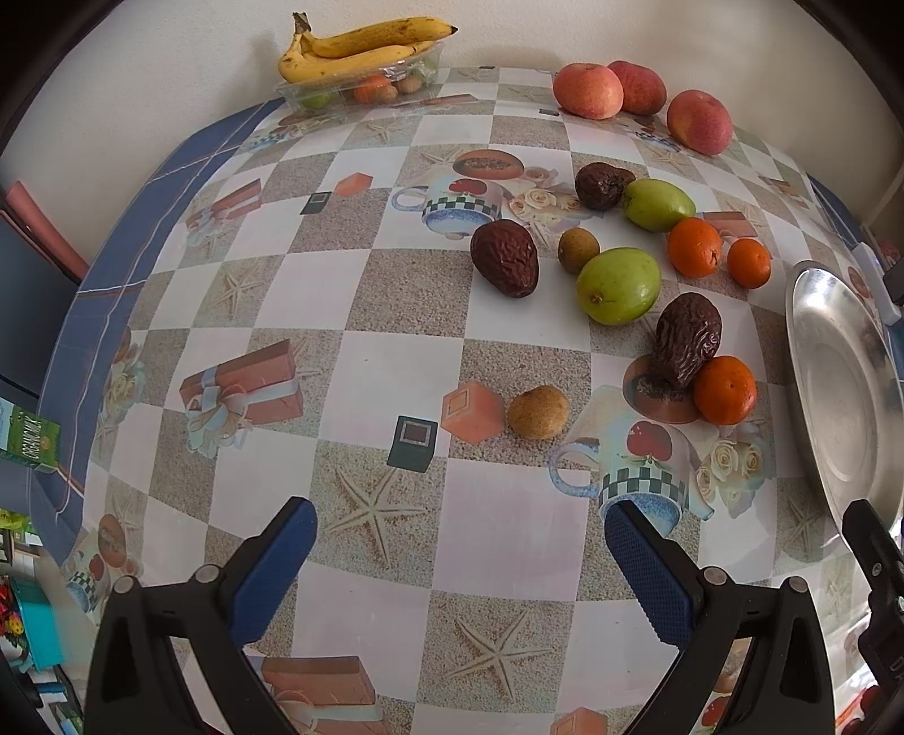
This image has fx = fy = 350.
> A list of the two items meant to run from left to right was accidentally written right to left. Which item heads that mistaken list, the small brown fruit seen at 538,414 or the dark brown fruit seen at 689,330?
the dark brown fruit
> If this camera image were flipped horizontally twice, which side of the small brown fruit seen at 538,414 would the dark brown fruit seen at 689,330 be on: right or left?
right
